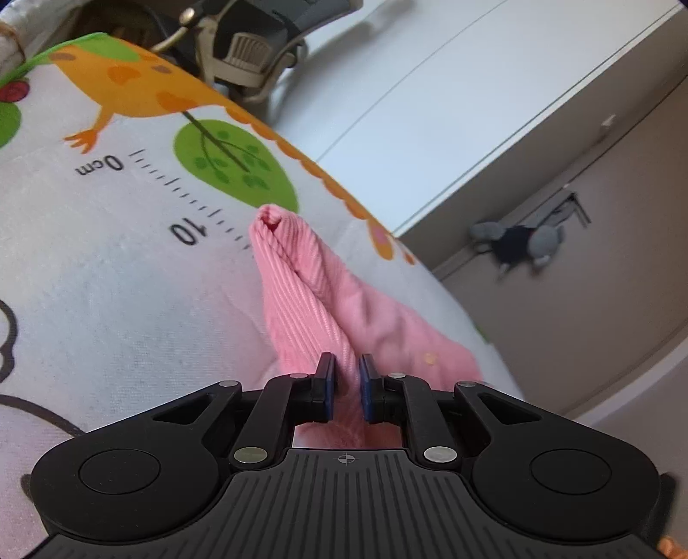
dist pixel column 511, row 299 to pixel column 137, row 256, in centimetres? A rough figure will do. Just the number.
125
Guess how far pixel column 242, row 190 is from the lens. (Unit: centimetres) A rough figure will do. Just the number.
30
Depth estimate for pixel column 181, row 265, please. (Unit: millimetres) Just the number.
196
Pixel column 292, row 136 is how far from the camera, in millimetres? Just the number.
1096
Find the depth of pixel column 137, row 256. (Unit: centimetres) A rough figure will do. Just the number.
17
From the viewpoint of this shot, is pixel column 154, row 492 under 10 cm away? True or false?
true
